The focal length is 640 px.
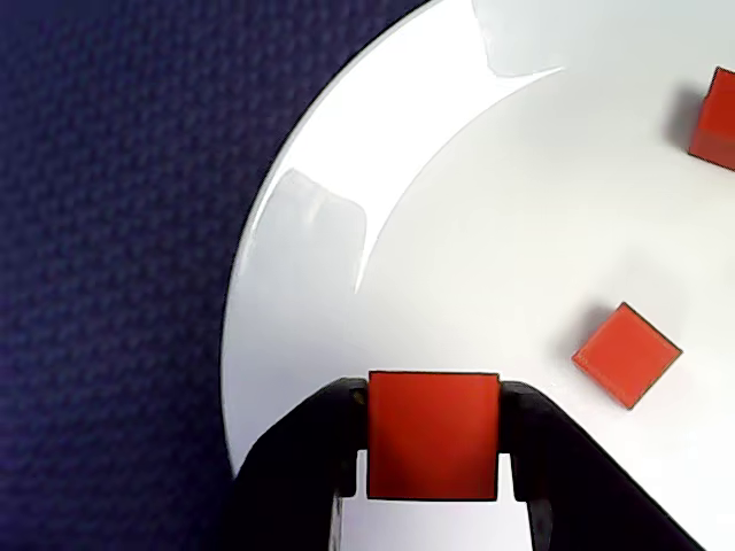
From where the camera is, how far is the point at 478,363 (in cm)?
20.2

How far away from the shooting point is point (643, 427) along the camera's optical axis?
0.189 metres

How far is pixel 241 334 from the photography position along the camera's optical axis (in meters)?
0.195

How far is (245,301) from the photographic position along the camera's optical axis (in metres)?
0.195

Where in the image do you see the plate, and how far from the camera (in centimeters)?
(458, 208), 21.0 centimeters

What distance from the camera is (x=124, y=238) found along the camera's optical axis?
0.648 feet

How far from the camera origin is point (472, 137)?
211 millimetres

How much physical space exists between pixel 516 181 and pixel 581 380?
69 mm

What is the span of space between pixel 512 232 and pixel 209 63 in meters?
0.123

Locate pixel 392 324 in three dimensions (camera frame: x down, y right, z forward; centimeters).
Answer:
(1.7, -0.7, 20.7)

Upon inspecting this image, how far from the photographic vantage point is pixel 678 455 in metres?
0.185

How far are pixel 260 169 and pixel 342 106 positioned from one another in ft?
0.130

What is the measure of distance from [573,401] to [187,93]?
16.9 cm

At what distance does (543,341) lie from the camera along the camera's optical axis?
7.83 inches

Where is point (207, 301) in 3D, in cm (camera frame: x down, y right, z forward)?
(1.0, -7.2, 21.0)
